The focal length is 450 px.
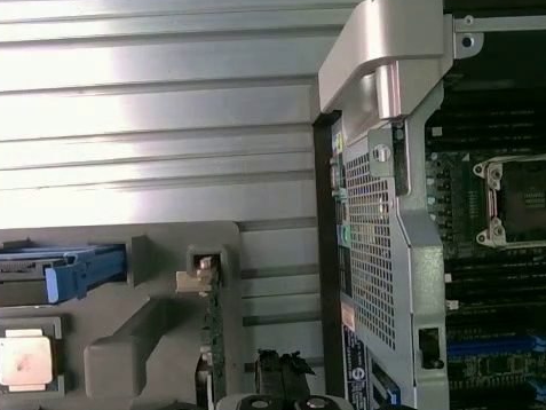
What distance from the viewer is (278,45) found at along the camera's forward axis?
0.382 meters

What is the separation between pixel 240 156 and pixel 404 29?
19.0cm

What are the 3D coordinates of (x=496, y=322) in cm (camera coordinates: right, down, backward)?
(18.4, 9.7, -37.0)

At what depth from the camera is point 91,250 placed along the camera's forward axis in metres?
0.269

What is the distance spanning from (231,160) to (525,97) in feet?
0.803

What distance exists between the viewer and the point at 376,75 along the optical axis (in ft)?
0.752

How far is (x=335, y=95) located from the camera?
0.284m

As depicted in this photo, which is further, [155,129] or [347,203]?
[155,129]

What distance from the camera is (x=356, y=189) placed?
0.997 ft

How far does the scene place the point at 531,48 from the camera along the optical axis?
0.260 meters

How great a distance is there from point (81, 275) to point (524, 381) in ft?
1.175

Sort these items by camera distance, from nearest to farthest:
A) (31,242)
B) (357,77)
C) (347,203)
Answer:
(357,77) → (347,203) → (31,242)

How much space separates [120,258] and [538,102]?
13.86 inches

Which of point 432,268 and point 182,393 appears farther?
point 182,393

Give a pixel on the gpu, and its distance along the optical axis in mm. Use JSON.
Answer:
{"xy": [215, 346], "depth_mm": 299}

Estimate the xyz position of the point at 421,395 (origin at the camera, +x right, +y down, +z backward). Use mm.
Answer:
(71, 92, -213)

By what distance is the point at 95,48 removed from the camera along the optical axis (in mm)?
372

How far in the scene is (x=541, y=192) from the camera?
37.5cm
